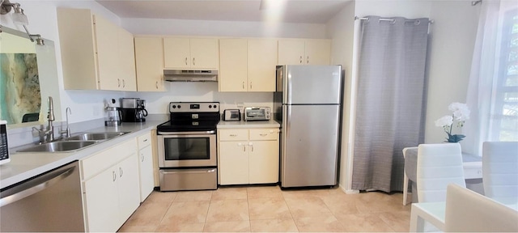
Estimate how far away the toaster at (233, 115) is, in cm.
318.4
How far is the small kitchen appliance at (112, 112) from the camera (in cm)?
271.9
